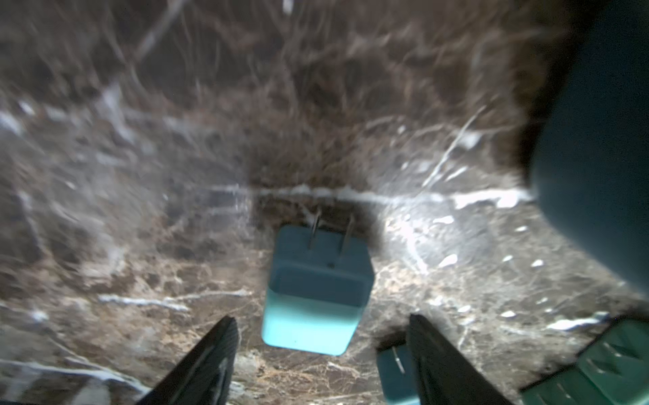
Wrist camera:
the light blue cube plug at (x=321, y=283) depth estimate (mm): 85
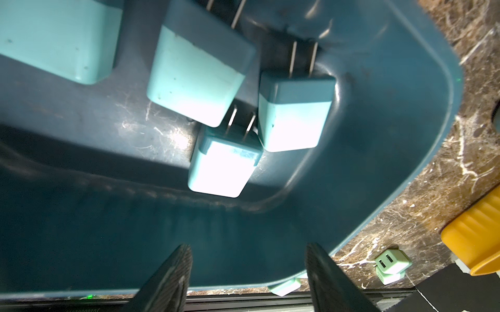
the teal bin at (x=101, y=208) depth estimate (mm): 119
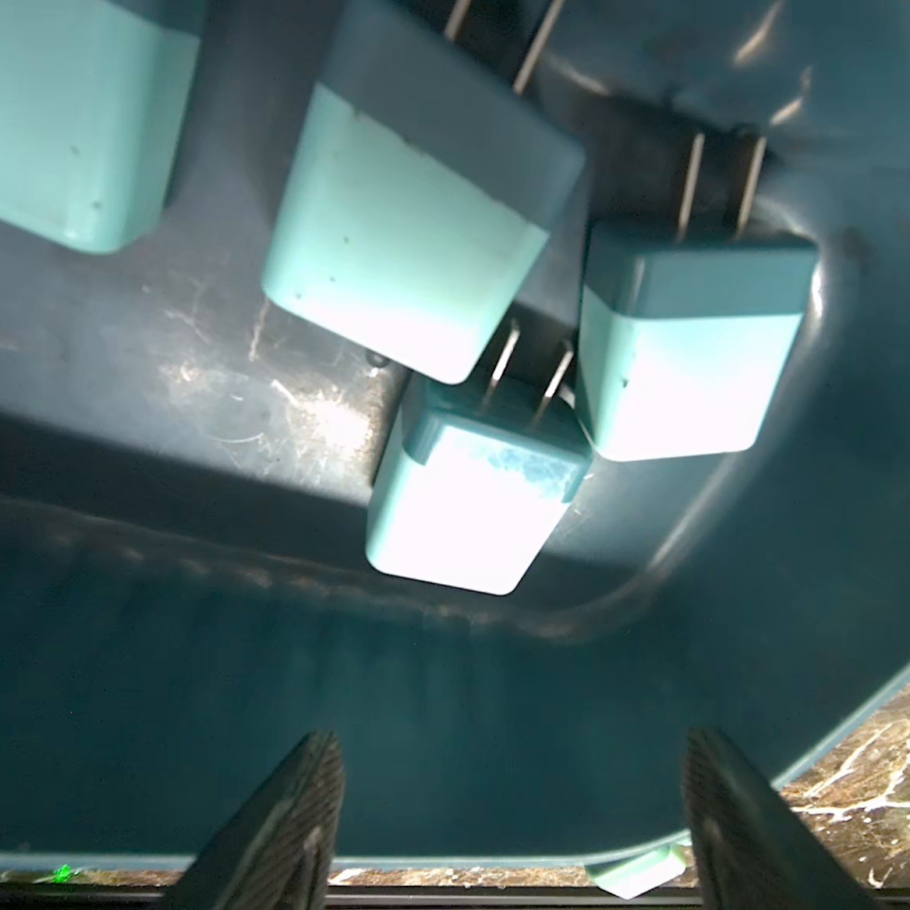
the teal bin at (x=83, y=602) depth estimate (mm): 121
